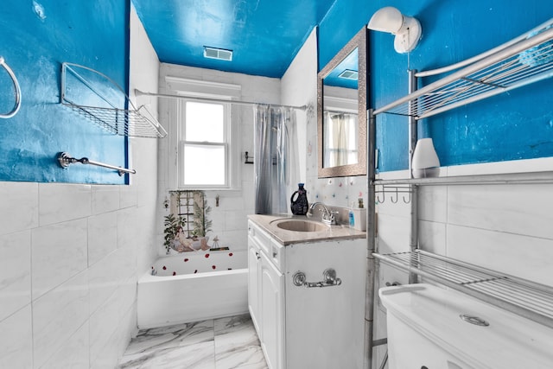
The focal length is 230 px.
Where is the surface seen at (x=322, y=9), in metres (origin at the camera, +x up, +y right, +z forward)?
(1.32, 0.35, 1.74)

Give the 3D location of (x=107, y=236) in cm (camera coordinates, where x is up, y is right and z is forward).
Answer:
(-30, -96, 132)

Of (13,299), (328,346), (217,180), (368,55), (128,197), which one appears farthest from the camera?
(217,180)

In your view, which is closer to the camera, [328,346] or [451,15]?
[451,15]

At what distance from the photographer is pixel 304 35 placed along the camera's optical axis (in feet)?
6.71

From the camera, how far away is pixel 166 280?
1838 mm

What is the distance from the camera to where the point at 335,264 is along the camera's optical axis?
1142mm

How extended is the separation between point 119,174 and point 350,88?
162 centimetres

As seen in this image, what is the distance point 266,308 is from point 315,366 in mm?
376

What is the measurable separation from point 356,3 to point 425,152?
1168 millimetres

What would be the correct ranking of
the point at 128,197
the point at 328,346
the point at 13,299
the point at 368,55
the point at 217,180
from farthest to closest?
the point at 217,180, the point at 128,197, the point at 368,55, the point at 328,346, the point at 13,299

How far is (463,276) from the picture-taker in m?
0.72

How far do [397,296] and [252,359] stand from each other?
119 centimetres

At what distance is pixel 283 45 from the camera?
2.18 meters

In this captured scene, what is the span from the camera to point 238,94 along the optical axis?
2711mm

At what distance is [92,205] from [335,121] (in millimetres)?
1554

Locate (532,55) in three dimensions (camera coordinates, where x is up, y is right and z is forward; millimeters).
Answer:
(333, 662, 597)

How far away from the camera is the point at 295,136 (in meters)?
2.31

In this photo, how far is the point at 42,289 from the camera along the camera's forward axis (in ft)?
2.72

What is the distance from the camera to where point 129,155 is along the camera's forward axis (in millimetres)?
1654

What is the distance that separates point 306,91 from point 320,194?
3.24ft

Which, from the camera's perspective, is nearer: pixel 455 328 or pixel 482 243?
pixel 455 328

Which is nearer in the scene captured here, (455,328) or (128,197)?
(455,328)
